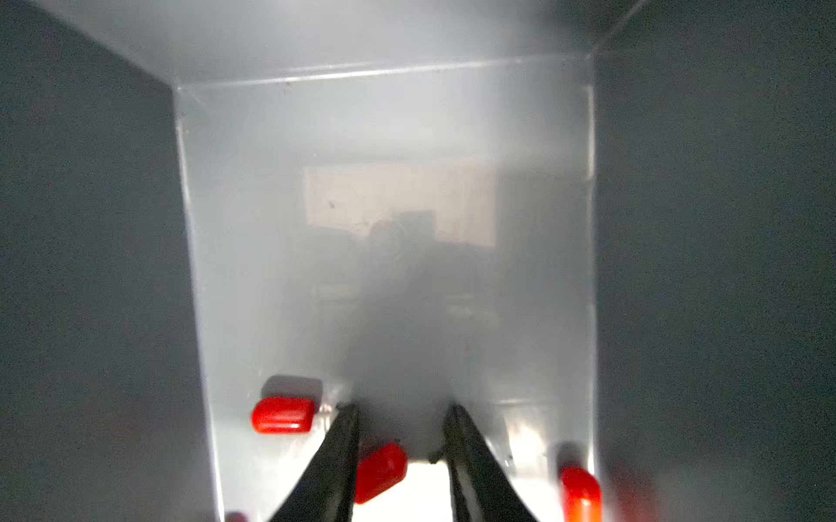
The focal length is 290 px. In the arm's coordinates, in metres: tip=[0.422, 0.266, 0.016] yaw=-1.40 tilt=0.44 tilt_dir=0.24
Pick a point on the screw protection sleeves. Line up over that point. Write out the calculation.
Screw protection sleeves: at (379, 470)
Where the gripper would land: (407, 423)
Offset right in the image ≈ -0.009 m
Offset up in the image ≈ -0.012 m
Image right, in the arm's axes = (cos(yaw), sin(yaw)) = (cos(-1.40), sin(-1.40)) = (0.170, -0.985)
Image up, in the arm's axes = (-sin(yaw), cos(yaw)) = (0.985, 0.170)
Move = offset right * image right + offset up * image up = -0.009 * (0.170, -0.985) + (-0.012) * (0.985, 0.170) = (-0.013, 0.007) m
New position = tip + move = (0.422, 0.266) + (-0.013, 0.007) = (0.409, 0.273) m
Distance to move = sqrt((-0.013)^2 + 0.007^2) = 0.015 m
Lined up before moving (within 0.02 m)? 0.015 < 0.02, so yes
